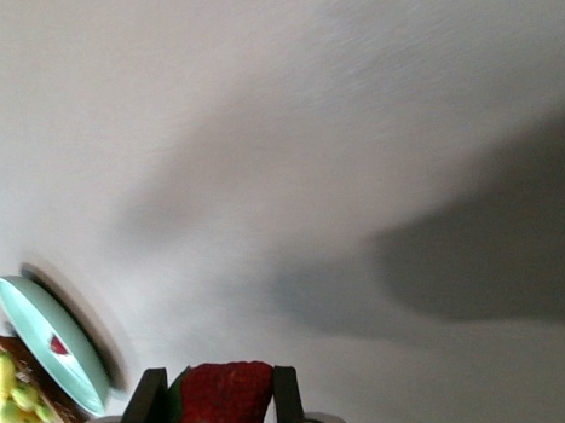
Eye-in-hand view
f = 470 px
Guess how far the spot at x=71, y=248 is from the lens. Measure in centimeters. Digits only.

36.7

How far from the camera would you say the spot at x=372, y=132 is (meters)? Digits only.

0.149

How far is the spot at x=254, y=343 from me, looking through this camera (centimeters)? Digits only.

26.1

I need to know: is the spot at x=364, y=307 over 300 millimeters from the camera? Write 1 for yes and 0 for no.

0

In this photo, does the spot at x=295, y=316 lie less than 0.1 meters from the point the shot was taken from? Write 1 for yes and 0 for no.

0

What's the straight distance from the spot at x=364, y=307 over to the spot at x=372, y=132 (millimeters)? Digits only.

77

